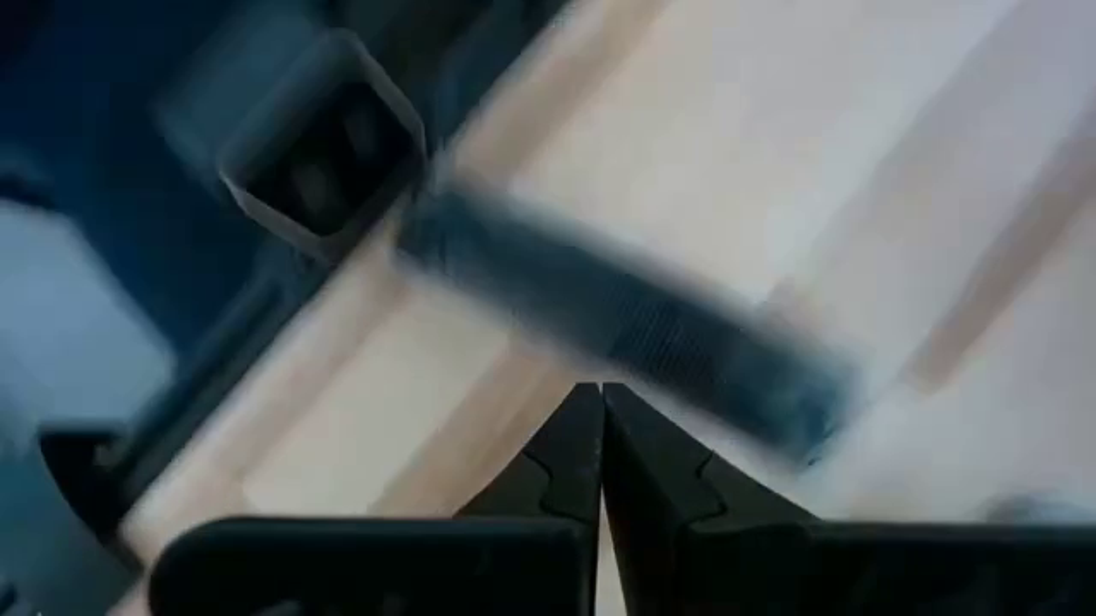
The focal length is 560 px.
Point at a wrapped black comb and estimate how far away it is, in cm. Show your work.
Location: (625, 320)
Edge pixels: (411, 207), (839, 423)
Apparent size = sqrt((839 - 411)^2 + (423 - 207)^2) = 479 px
True size: about 12.8 cm
Distance = focal length * true size / apparent size = 560 * 12.8 / 479 = 15.0 cm
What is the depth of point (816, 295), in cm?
14.0
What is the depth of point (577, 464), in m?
0.07
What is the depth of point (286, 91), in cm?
11.8
